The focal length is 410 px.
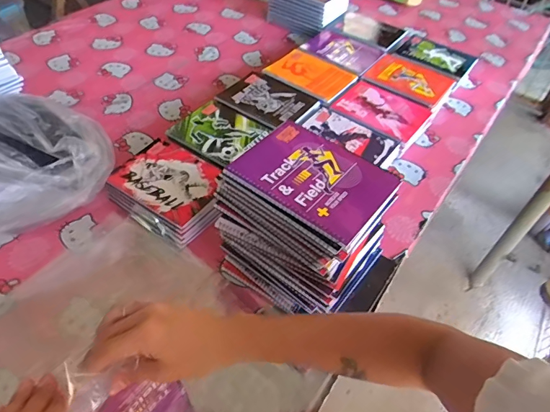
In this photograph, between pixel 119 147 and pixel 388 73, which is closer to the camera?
pixel 119 147

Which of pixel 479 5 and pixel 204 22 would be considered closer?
pixel 204 22

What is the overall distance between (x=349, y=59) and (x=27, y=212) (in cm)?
89.0

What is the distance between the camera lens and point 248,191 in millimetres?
549

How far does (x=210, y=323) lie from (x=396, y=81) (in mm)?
922

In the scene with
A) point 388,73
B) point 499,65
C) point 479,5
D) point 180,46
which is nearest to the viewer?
point 388,73

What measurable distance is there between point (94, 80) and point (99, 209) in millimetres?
460

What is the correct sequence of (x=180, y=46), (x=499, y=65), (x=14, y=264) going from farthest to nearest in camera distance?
(x=499, y=65) → (x=180, y=46) → (x=14, y=264)

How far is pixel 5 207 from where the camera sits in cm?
66.4

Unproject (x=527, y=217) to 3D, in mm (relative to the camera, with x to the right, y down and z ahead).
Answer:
(1109, 49, 1804)

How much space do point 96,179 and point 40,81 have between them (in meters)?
0.550

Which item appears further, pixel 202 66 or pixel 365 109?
pixel 202 66

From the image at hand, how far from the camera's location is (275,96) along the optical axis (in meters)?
0.991

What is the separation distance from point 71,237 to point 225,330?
483 mm

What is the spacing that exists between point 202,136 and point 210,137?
1.7cm

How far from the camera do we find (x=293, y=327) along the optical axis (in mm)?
407

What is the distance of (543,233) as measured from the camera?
239.8cm

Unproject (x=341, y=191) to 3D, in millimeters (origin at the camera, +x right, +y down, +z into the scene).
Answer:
(88, -19, 544)

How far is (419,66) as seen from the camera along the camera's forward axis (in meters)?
1.153

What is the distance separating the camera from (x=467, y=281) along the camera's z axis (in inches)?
78.48

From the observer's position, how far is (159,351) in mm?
370

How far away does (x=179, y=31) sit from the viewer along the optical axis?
4.248ft

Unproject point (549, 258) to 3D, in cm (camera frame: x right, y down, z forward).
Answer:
(144.0, 27.8, 215.2)
